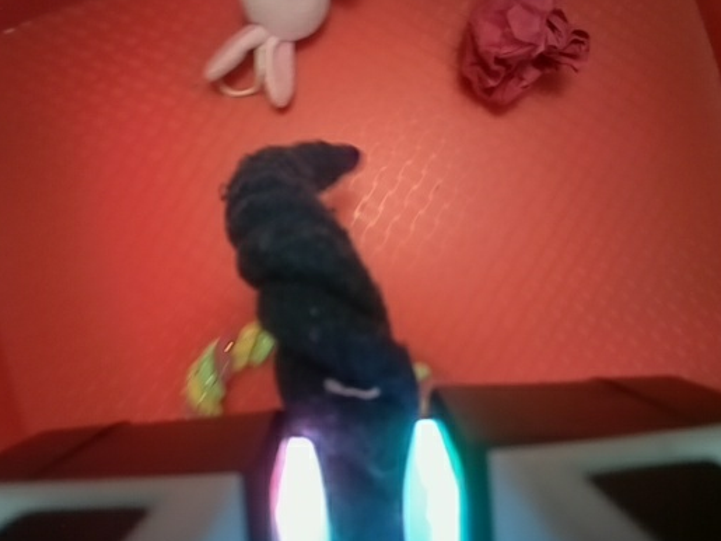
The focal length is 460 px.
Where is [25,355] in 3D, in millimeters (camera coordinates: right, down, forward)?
(-161, 40, 213)

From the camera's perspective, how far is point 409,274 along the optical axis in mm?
215

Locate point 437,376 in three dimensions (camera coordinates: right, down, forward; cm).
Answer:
(3.6, 4.9, 21.4)

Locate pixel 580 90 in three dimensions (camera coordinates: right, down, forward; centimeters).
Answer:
(10.4, -8.6, 21.6)

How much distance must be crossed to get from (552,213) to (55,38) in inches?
9.96

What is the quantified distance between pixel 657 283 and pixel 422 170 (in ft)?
0.415

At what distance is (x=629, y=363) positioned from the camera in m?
0.215

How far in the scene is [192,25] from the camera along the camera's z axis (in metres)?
0.214

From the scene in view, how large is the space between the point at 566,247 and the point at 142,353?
206mm

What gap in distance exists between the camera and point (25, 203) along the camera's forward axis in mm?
214

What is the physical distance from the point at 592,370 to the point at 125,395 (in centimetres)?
22.3

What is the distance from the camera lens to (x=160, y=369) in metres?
0.214

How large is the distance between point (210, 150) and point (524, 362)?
177 millimetres

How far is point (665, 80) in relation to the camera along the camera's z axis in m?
0.216

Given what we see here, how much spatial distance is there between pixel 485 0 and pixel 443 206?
86 mm

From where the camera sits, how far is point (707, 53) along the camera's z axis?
21.7cm

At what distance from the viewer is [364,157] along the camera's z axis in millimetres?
214

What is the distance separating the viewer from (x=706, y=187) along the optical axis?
0.217 meters
